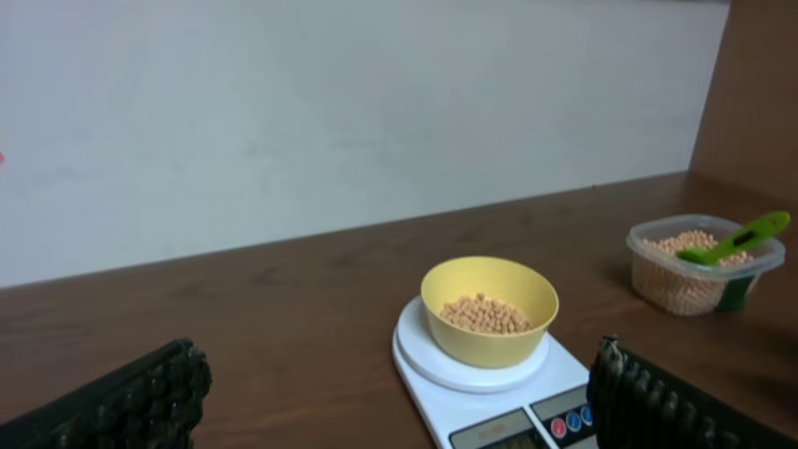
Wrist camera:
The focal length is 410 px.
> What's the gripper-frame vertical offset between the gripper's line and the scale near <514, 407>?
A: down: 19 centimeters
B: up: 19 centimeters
A
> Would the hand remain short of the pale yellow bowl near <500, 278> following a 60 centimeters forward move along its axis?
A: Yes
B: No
B
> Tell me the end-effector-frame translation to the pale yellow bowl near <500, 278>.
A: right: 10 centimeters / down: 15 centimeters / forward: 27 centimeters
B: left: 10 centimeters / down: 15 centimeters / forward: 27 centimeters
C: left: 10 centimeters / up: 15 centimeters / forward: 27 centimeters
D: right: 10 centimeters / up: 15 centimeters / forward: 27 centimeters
A
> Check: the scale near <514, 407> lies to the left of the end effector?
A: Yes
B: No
B
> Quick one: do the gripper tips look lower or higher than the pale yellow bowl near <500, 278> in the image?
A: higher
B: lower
B
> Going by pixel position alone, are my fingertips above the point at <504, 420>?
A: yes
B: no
A
